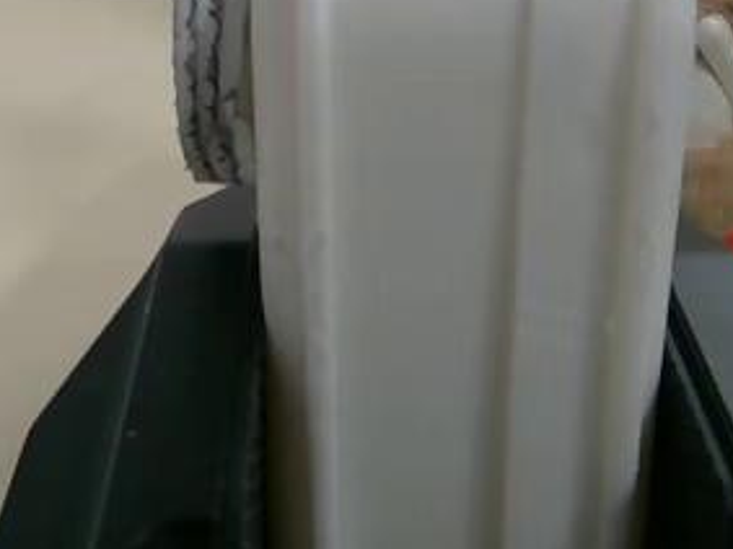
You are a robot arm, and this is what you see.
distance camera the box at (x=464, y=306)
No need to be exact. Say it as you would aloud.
Sixty-four millimetres
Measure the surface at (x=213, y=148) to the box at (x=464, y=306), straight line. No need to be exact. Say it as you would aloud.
Twenty-three millimetres
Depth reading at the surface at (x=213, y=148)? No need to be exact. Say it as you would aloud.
Seventy-four millimetres
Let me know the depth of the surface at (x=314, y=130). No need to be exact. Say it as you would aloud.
Sixty-two millimetres
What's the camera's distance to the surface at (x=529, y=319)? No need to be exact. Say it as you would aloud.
Sixty-four millimetres
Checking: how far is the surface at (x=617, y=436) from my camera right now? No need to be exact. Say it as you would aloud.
Sixty-six millimetres
